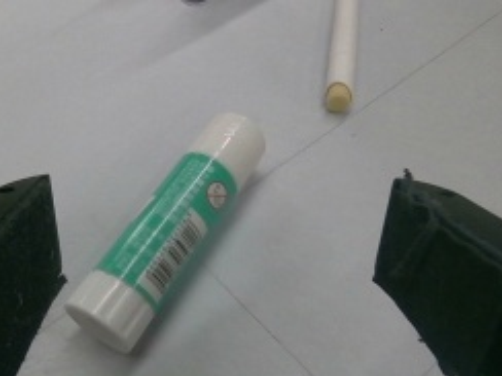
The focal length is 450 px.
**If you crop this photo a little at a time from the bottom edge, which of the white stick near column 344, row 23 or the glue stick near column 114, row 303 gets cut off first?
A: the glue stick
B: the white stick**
A: the glue stick

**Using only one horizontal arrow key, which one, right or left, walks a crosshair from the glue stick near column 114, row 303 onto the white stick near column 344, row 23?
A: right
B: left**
A: right

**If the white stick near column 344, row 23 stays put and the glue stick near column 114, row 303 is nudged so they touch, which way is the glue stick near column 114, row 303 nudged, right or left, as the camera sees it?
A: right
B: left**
A: right

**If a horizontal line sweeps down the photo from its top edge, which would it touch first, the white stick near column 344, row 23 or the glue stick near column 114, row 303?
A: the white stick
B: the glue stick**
A: the white stick

